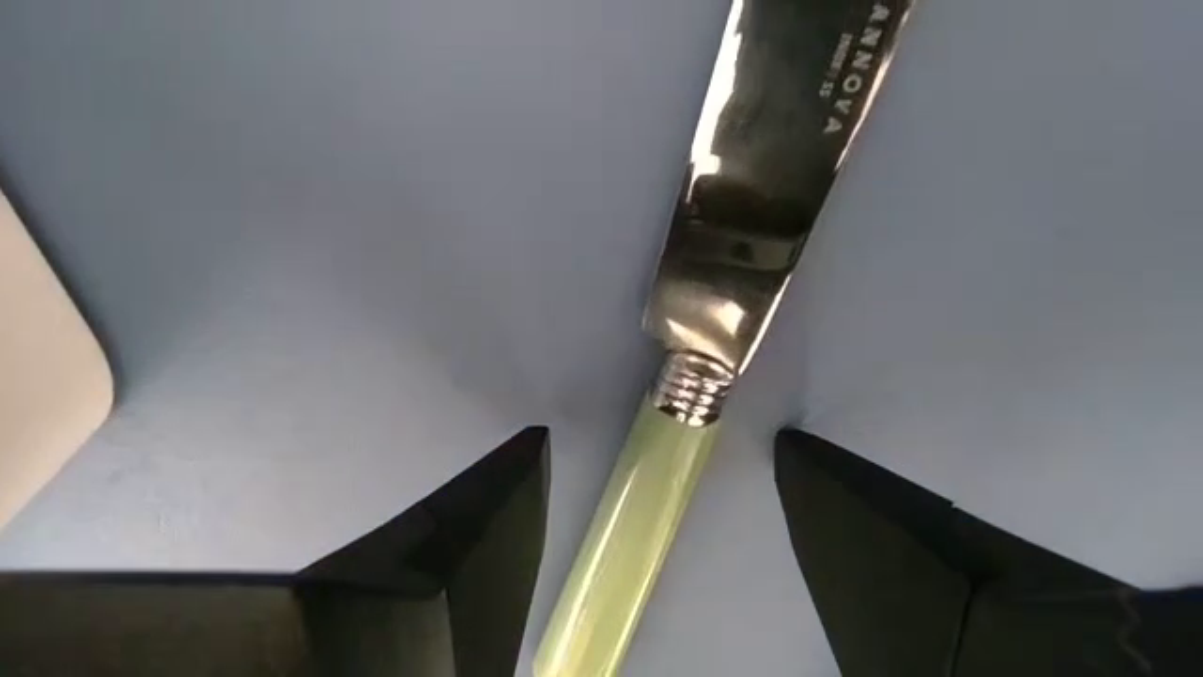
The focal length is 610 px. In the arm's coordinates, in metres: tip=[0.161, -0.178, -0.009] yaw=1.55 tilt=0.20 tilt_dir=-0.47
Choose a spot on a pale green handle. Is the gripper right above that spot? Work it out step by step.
Pale green handle: at (662, 459)
Going straight down, the gripper lands at: (663, 450)
Gap right in the image ≈ 0.000 m
Gap up in the image ≈ 0.001 m
Image right, in the arm's axes = (cos(yaw), sin(yaw)) = (cos(1.55), sin(1.55)) = (0.021, 1.000)
Image up, in the arm's axes = (-sin(yaw), cos(yaw)) = (-1.000, 0.021)
Move = gap right · image right + gap up · image up = 0.000 · (0.021, 1.000) + 0.001 · (-1.000, 0.021) = (-0.001, 0.000) m
Target = tip + move = (0.161, -0.178) + (-0.001, 0.000) = (0.160, -0.178) m
Length of the move = √((-0.001)² + 0.000²) = 0.001 m
Lined up (within 0.02 m)? 0.001 < 0.02, so yes
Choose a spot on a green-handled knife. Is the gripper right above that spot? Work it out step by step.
Green-handled knife: at (809, 47)
Going straight down, the gripper lands at: (663, 450)
Gap right in the image ≈ 0.016 m
Gap up in the image ≈ 0.065 m
Image right, in the arm's axes = (cos(yaw), sin(yaw)) = (cos(1.55), sin(1.55)) = (0.021, 1.000)
Image up, in the arm's axes = (-sin(yaw), cos(yaw)) = (-1.000, 0.021)
Move = gap right · image right + gap up · image up = 0.016 · (0.021, 1.000) + 0.065 · (-1.000, 0.021) = (-0.065, 0.017) m
Target = tip + move = (0.161, -0.178) + (-0.065, 0.017) = (0.096, -0.161) m
Length of the move = √((-0.065)² + 0.017²) = 0.067 m
Lined up (within 0.02 m)? 0.067 ≥ 0.02, so no
